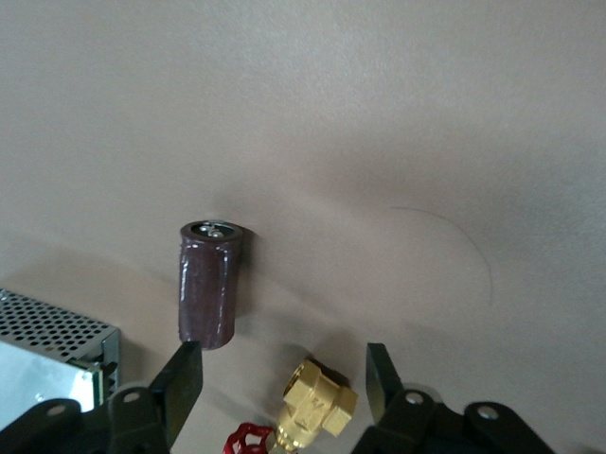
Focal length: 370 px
Taking the top-left corner as the origin, which would have the minimum y pixel coordinate, the electrolytic capacitor or the brass valve?

the electrolytic capacitor

If rows were numbered upward starting from the bottom edge, which of the electrolytic capacitor or the brass valve would be in a higher-numbered row?

the electrolytic capacitor

If the brass valve were pushed directly away from the electrolytic capacitor, would it move to the left or right in the image?

right

Which one, the electrolytic capacitor or the brass valve, is not the rightmost of the two?

the electrolytic capacitor

